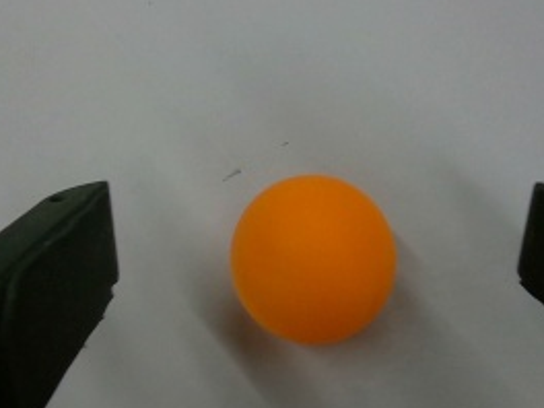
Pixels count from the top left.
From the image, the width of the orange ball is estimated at 36 mm.
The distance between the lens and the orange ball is 92 mm.
